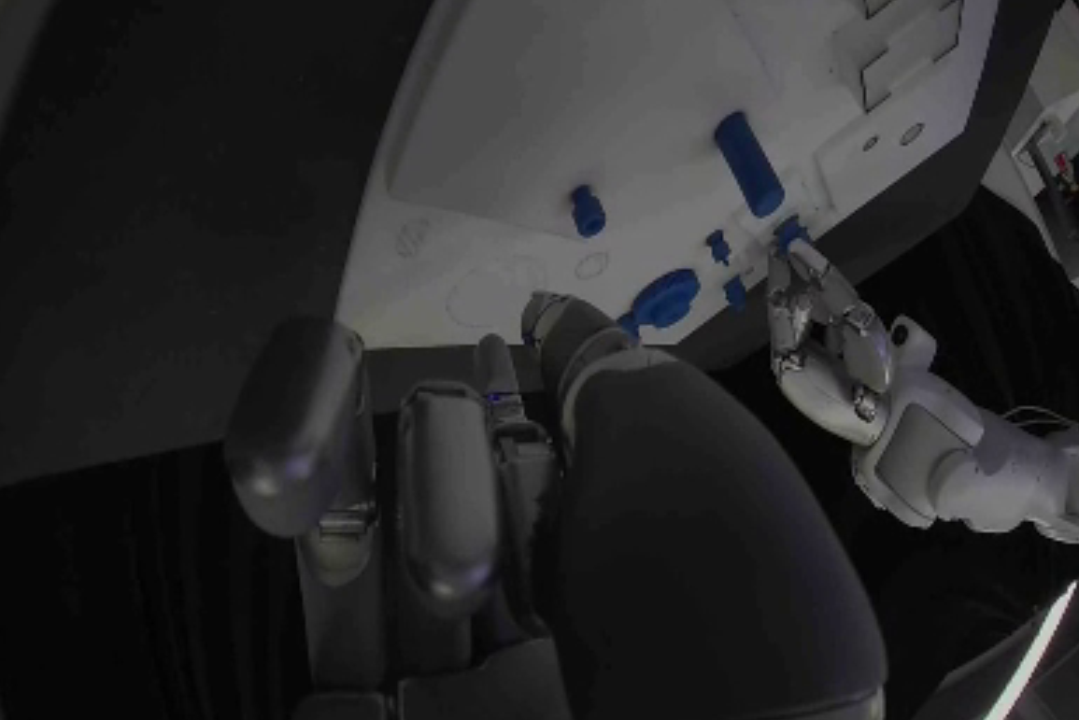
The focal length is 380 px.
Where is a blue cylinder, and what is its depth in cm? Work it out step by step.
Pixel: (760, 186)
Edges: (726, 118), (772, 210)
Span in pixels = √((772 − 726)² + (210 − 118)²) = 103 px
Physical span ≈ 4.2 cm
Distance = focal length × physical span ÷ span in pixels = 380 × 4.2 ÷ 103 = 15.5 cm
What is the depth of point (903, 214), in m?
0.380
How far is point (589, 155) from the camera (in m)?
0.143
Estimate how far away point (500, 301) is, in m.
0.237
